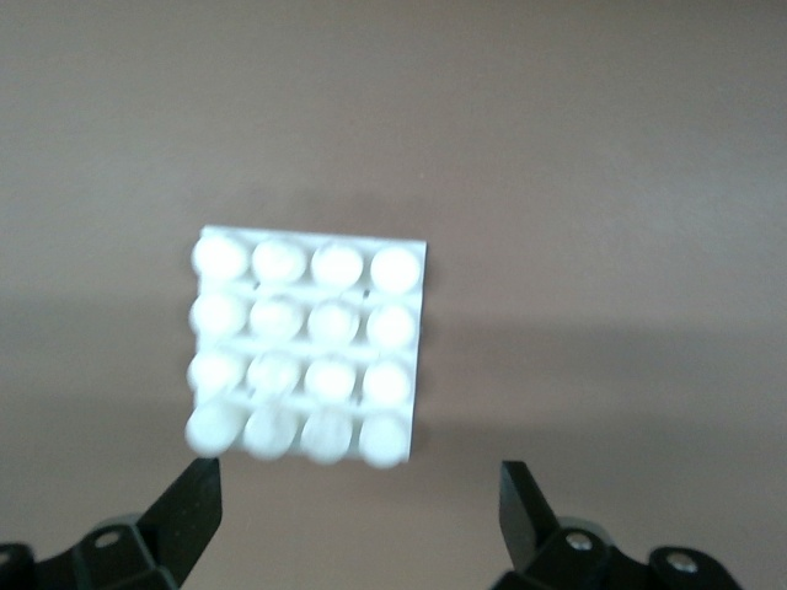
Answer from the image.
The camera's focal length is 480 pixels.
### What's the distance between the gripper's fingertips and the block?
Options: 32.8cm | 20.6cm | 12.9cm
12.9cm

